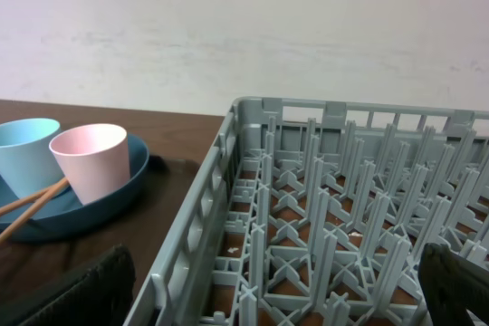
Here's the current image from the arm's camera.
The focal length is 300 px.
**In the camera's view, which direction should the gripper travel to get farther from the cup, left or right?**
right

**Because of the cup, which side of the frame is the safe lane, left or right?**
right

